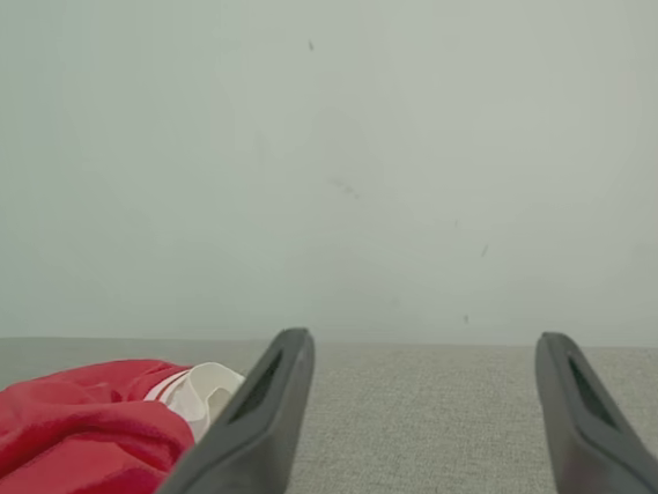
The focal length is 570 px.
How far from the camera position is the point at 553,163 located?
0.618 meters

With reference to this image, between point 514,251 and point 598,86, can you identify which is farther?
point 514,251

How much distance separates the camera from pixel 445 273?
701mm

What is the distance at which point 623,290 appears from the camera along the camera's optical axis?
0.626 metres

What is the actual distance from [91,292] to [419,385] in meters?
0.664

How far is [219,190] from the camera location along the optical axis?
0.780m

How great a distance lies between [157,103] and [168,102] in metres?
0.015

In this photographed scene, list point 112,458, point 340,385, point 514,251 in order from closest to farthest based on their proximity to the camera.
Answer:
point 112,458, point 340,385, point 514,251

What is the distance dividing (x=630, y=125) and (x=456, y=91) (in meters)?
0.192

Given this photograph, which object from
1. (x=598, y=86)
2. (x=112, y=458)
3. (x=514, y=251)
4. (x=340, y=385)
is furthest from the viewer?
(x=514, y=251)

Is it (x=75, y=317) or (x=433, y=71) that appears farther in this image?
(x=75, y=317)

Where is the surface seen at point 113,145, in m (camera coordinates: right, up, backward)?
(-0.273, 0.129, -0.817)

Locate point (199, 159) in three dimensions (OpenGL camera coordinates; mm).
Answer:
(-158, 109, -776)

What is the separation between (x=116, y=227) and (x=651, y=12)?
0.714 meters

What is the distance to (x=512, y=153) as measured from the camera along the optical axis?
0.632m

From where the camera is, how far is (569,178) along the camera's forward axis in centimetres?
61.5

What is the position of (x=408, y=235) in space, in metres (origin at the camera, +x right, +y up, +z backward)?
(0.099, 0.015, -0.705)

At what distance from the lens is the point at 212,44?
728mm

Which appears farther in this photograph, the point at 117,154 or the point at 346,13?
the point at 117,154

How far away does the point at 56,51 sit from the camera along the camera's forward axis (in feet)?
2.645

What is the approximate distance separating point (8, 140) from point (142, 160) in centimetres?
20.7

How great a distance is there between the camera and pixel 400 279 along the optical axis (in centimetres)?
72.5

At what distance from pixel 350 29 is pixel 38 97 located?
437 millimetres
